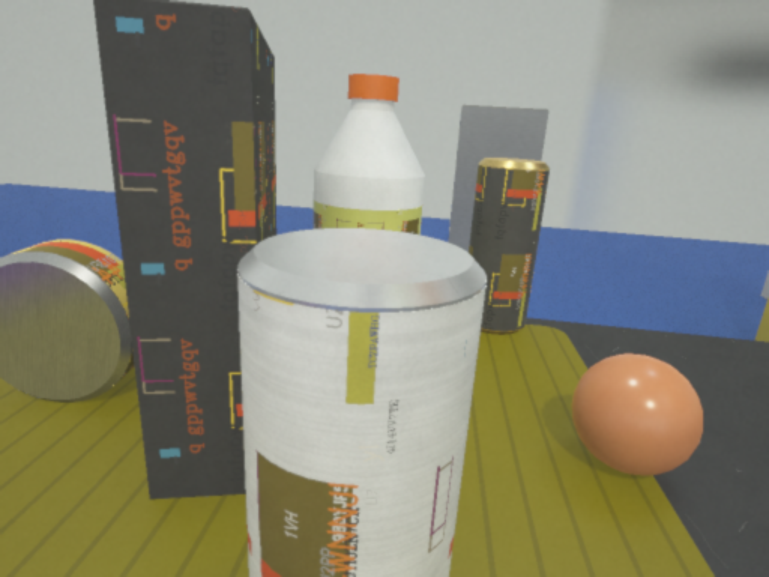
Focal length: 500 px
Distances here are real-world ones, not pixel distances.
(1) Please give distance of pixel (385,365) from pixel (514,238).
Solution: about 11.1 inches
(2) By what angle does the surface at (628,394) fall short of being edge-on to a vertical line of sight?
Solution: about 41 deg
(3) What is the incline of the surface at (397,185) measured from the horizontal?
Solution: about 88 deg
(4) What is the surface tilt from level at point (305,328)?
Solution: about 90 deg
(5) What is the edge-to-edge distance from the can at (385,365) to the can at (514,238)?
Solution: about 8.5 inches
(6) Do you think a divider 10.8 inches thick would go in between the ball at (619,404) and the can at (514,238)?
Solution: no
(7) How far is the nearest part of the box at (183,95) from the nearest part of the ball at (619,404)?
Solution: about 5.8 inches
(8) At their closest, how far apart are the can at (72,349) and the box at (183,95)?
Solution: about 0.8 inches
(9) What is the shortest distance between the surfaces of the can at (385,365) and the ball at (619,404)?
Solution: about 3.7 inches
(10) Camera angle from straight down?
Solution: about 72 deg
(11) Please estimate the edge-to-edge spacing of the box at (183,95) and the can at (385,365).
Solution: about 1.1 inches
